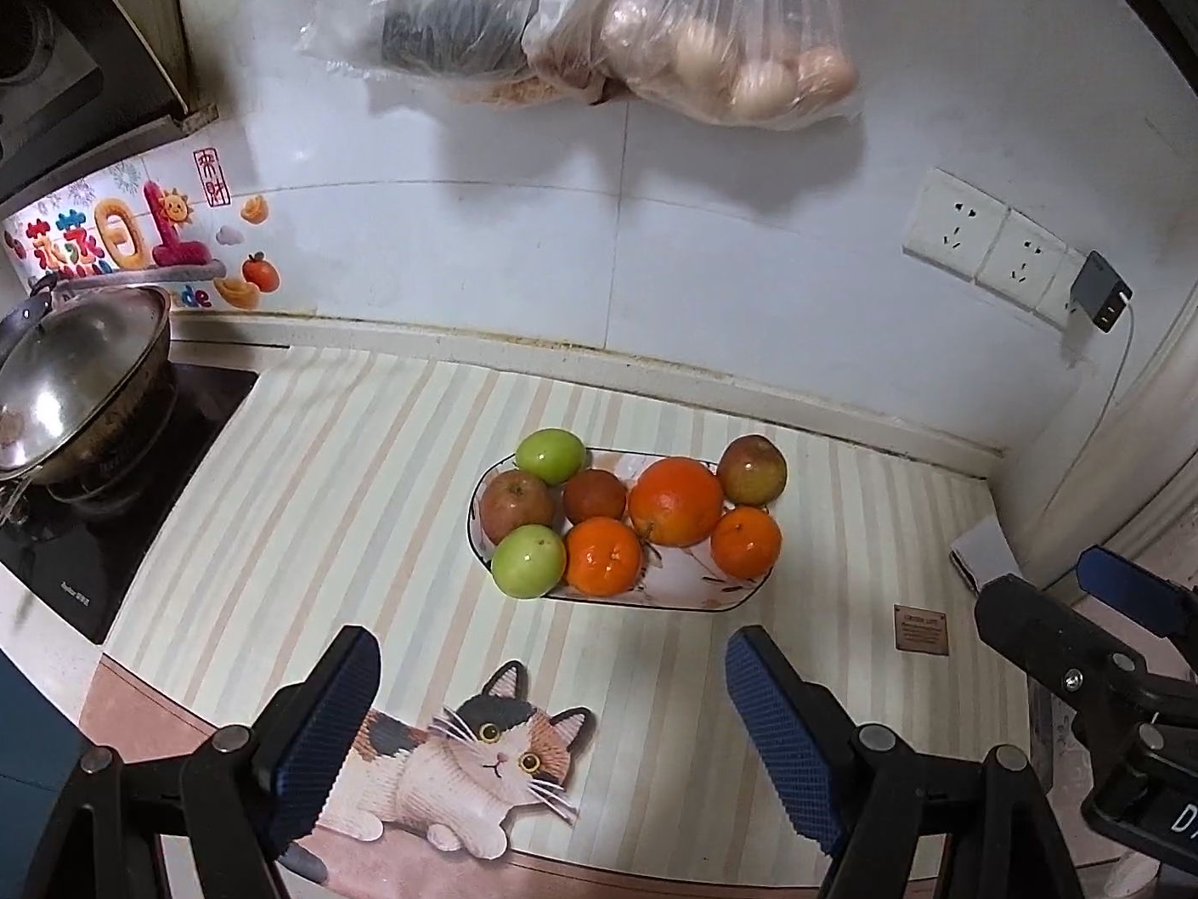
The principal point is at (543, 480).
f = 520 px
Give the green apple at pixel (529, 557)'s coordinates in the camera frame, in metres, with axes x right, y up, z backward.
-0.015, -0.051, -0.378
